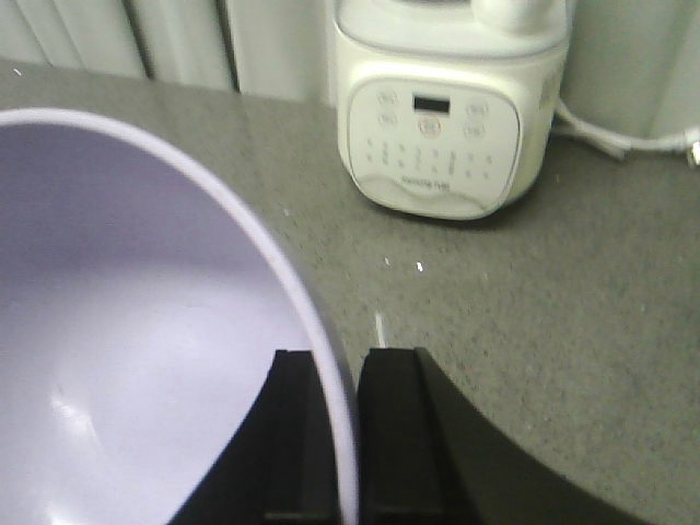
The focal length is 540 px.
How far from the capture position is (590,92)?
1.955 feet

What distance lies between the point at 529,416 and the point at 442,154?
219 millimetres

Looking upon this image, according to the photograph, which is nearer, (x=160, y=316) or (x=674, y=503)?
(x=160, y=316)

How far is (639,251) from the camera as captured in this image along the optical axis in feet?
1.653

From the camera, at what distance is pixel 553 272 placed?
1.598 feet

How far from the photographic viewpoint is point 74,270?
5.94 inches

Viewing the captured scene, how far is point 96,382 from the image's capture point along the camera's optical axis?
157 millimetres

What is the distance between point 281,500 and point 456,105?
15.80 inches

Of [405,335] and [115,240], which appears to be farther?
[405,335]

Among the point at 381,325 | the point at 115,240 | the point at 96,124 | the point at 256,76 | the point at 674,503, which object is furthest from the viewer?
the point at 256,76

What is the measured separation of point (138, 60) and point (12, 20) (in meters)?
0.181

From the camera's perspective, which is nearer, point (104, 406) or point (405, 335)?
point (104, 406)

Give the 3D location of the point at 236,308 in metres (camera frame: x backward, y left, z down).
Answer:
(-0.145, 0.031, 0.017)

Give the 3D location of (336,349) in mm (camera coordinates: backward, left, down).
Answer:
(-91, 3, 18)

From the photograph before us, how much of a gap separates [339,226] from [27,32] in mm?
561

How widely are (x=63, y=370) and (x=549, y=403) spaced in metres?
0.341

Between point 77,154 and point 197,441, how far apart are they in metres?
0.082

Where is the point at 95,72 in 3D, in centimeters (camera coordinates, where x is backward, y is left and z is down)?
(-76.8, 35.9, -24.1)

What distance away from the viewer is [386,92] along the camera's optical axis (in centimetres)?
44.4

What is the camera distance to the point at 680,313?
1.485 ft

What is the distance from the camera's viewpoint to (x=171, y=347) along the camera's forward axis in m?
0.154

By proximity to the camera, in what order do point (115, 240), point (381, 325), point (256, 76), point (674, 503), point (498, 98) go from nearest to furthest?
point (115, 240) → point (674, 503) → point (498, 98) → point (381, 325) → point (256, 76)

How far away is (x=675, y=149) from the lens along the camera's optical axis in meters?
0.583
